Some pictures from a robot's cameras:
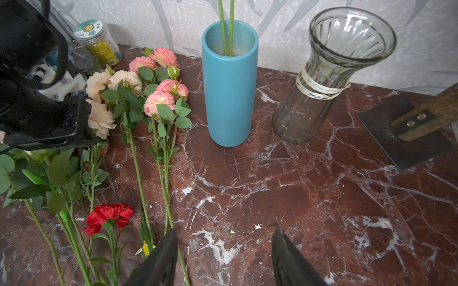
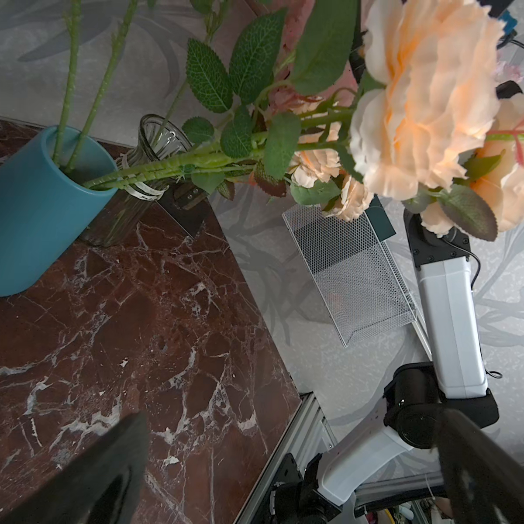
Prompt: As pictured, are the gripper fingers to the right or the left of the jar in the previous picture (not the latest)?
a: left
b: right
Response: a

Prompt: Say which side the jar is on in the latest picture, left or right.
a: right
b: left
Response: b

